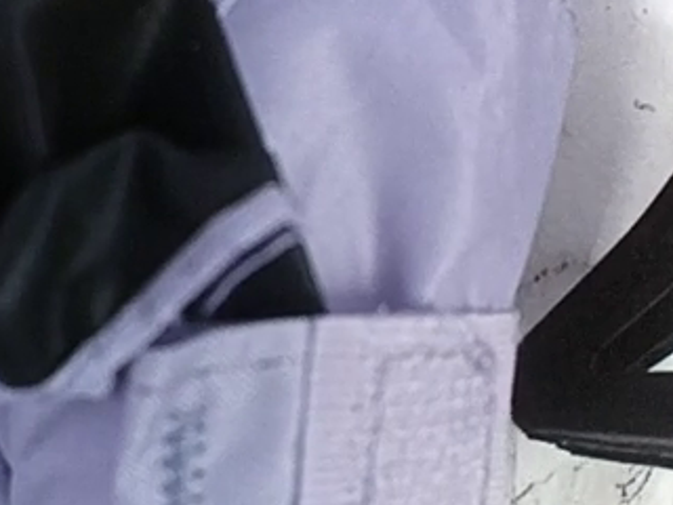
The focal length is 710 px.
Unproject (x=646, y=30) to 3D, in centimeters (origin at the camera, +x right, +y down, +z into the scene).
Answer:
(7.5, -5.3, 15.5)

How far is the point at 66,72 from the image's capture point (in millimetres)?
40

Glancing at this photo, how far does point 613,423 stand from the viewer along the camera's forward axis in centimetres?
10.3

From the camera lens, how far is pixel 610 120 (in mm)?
146

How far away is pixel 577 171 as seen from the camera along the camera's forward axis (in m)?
0.140

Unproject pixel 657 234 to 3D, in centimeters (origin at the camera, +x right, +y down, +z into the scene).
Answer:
(5.1, -0.3, 10.6)

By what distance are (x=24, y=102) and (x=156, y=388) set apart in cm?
1.9

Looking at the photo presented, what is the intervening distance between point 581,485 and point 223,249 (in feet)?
0.407

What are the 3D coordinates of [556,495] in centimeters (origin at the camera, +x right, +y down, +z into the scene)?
(4.6, 4.8, 13.5)

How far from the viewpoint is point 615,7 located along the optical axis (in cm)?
15.0

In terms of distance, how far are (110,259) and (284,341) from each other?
0.037 ft

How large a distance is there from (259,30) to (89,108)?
0.012m

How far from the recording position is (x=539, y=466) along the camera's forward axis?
0.133 meters

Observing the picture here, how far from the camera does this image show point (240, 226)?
41 mm

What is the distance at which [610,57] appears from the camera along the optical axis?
14.7 centimetres

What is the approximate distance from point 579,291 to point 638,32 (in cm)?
7.6

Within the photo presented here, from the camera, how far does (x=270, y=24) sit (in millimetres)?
44
